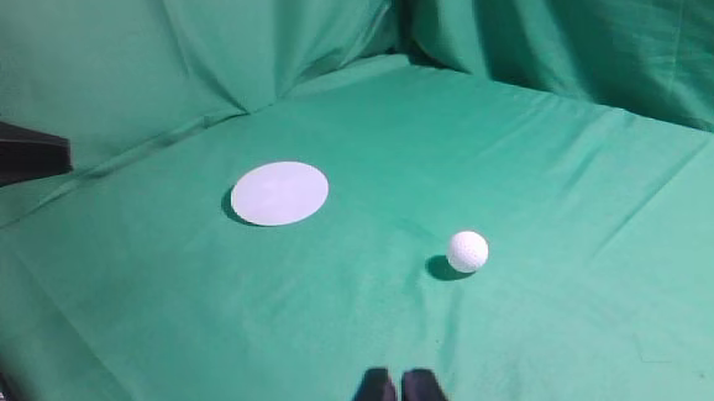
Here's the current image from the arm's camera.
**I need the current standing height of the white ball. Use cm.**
I'd say 3.6 centimeters.

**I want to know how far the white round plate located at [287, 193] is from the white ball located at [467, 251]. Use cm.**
Around 27.9 centimeters.

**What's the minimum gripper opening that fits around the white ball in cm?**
I'd say 3.8 centimeters.

